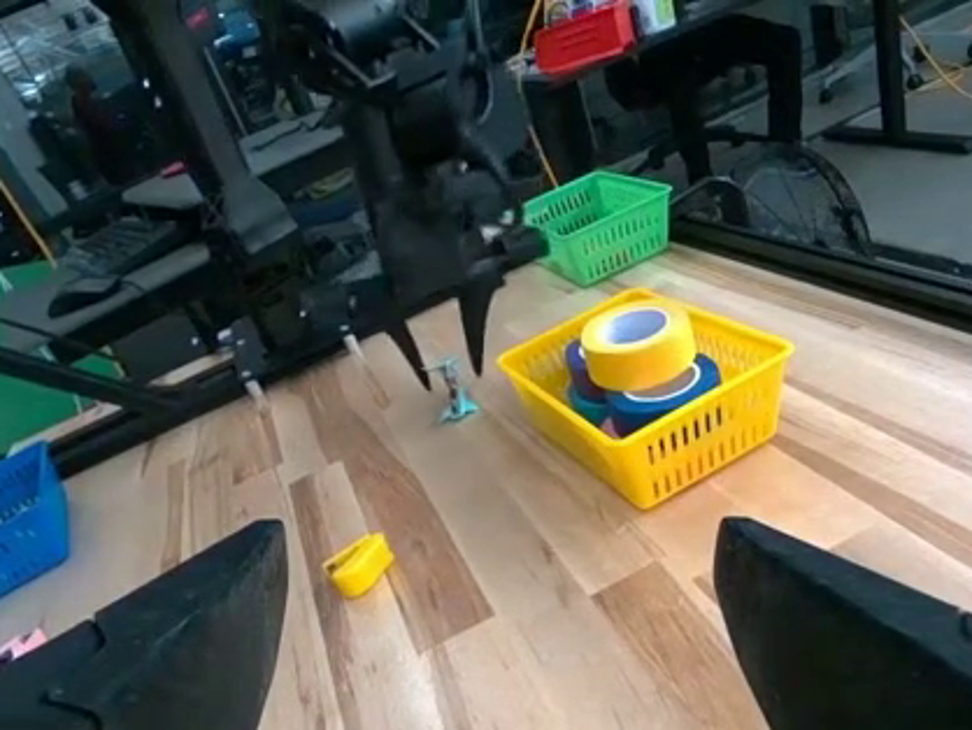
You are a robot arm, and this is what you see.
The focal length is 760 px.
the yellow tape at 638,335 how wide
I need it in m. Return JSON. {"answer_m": 0.056}
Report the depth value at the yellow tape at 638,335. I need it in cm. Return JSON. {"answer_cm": 42.8}
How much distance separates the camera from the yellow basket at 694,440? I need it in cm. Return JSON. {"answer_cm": 38.5}
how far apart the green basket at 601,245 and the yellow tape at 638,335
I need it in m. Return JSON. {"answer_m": 0.268}
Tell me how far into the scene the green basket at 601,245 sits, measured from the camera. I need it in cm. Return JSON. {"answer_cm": 67.1}
